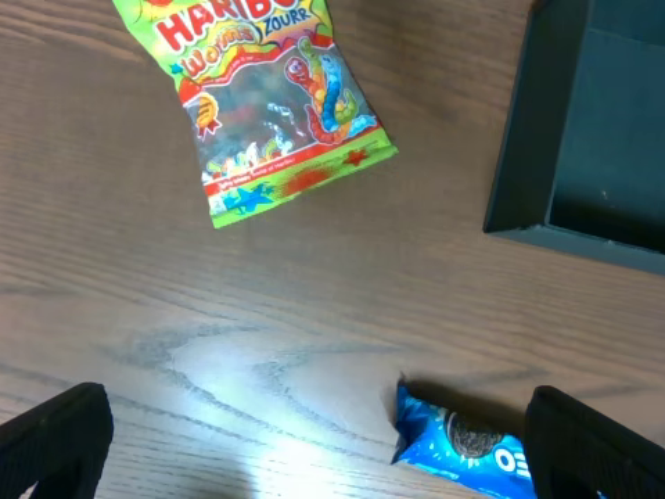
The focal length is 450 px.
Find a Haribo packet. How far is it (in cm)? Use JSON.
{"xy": [290, 133], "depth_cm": 31.1}
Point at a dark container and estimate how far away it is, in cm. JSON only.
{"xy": [622, 189], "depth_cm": 34.7}
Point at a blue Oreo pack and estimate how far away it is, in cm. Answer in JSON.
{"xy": [474, 456], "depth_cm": 30.2}
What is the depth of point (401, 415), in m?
0.332
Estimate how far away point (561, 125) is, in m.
0.267
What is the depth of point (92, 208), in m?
0.334
